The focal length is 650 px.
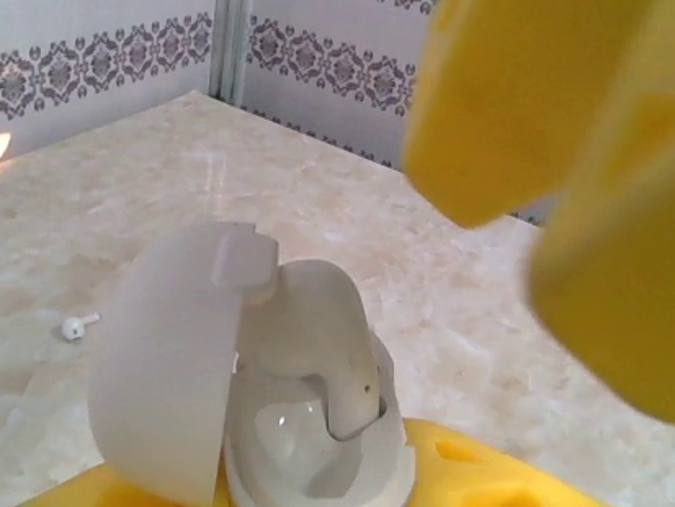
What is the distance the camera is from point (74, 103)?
71.0cm

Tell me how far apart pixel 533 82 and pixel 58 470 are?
1.222 ft

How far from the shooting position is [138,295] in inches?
2.74

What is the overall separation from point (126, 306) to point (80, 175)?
628mm

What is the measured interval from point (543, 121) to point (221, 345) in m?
0.05

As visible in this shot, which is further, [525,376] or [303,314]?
[525,376]

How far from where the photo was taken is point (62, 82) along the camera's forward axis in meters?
0.68

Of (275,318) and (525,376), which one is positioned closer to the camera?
(275,318)

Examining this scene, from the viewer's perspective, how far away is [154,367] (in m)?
0.06

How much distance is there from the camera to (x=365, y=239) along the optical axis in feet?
2.10

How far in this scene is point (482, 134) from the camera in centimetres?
8.9

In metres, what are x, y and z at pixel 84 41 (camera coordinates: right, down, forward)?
(-0.280, -0.234, 0.686)

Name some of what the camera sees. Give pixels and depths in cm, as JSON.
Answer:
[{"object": "lid", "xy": [167, 368], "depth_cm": 6.2}, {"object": "white earbud", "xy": [330, 342], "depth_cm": 7.6}, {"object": "white charging case", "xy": [322, 483], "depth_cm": 6.5}]

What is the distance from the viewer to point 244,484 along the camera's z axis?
65mm

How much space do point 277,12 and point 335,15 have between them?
0.294ft

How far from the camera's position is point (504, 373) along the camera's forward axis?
51.3cm

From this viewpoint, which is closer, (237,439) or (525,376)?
(237,439)

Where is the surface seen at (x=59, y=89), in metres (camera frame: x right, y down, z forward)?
(-0.304, -0.180, 0.682)
